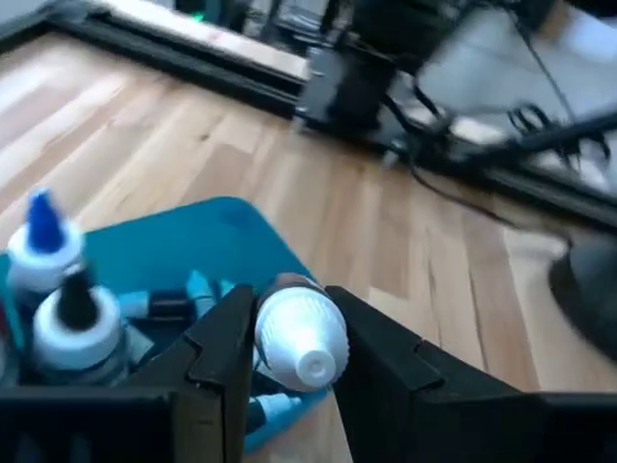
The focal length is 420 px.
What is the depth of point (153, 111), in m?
0.416
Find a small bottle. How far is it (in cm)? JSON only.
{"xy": [79, 347], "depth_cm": 13.7}
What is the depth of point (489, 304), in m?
0.340
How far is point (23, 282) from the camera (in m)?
0.158
